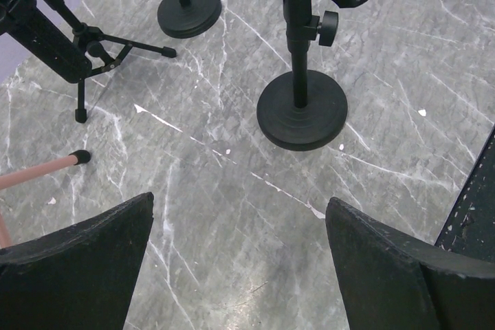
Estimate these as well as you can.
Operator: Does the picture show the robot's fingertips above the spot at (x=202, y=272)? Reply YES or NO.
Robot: YES.
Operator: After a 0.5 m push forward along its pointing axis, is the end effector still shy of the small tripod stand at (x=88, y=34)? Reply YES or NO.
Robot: NO
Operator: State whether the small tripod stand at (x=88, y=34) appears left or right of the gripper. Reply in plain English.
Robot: From what I can see, left.
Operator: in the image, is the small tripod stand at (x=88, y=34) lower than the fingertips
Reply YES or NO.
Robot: NO.
